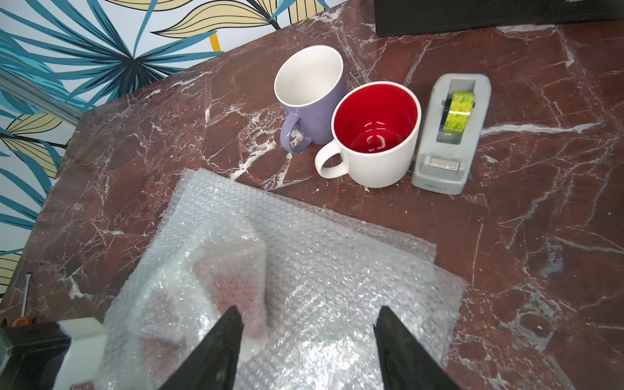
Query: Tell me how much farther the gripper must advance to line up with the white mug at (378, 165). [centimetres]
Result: 14.6 cm.
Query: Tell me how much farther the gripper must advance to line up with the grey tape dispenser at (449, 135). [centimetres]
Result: 17.4 cm.
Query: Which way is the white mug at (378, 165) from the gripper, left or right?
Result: Right.
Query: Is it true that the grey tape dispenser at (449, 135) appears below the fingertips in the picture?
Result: No.
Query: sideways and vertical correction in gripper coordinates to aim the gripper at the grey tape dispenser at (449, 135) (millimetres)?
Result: Right by 151 mm, up by 34 mm.
